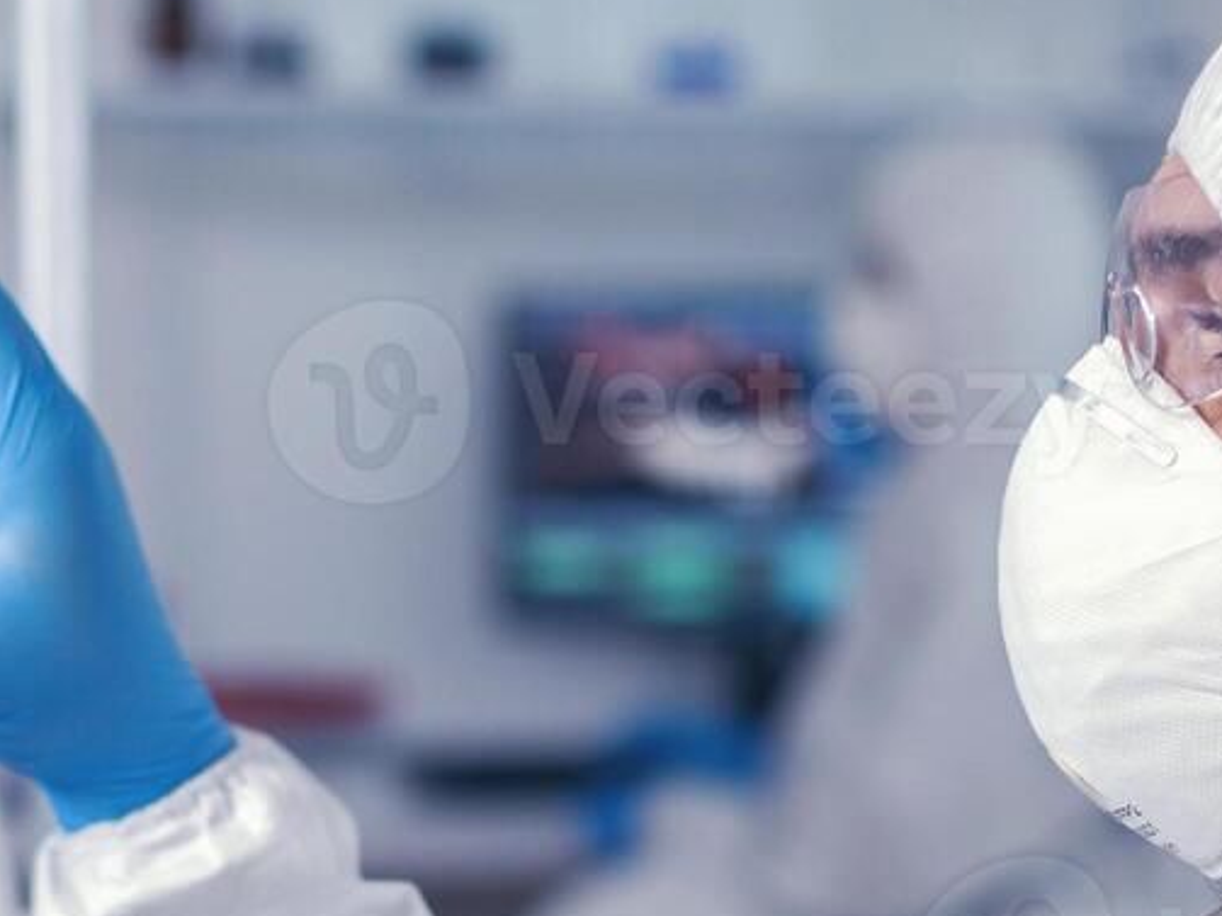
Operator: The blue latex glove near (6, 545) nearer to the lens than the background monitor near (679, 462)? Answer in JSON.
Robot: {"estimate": true}
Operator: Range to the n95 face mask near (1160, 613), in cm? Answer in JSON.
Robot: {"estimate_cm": 129.4}
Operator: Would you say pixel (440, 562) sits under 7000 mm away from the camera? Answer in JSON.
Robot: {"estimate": true}
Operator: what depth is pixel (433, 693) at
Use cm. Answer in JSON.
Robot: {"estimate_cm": 404.7}
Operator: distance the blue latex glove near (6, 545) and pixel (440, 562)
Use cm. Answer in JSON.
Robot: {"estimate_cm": 264.9}
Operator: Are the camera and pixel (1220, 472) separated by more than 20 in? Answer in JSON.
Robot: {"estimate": true}
